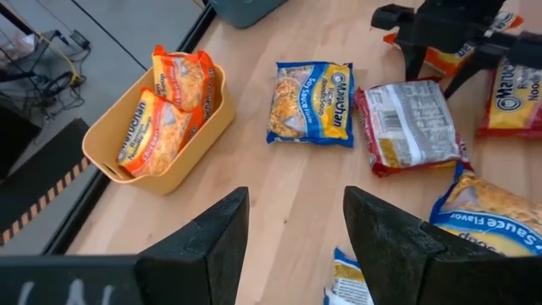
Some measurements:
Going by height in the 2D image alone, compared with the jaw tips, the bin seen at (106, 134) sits higher.
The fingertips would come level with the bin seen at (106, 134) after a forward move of 29.0 cm.
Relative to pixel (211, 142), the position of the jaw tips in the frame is lower.
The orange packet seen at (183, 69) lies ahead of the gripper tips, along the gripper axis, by 30.7 cm.
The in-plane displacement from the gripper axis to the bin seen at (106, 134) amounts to 25.7 cm to the left and 5.3 cm down.
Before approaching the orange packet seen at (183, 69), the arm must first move 13.8 cm to the left and 3.8 cm up.
